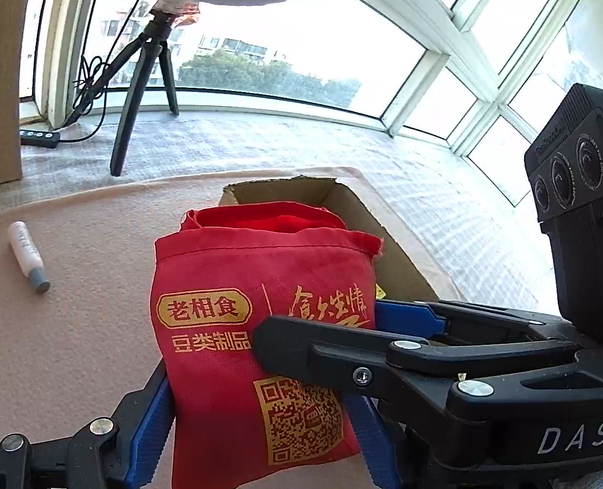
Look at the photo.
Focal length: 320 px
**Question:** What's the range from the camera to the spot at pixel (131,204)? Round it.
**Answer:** about 12 in

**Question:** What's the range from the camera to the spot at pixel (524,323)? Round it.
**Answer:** about 4 in

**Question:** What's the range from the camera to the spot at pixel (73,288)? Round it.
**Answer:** about 8 in

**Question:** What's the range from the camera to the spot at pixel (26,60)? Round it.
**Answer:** about 10 in

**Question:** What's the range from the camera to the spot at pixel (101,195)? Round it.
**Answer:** about 11 in

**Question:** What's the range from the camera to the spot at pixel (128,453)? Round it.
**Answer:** about 2 in

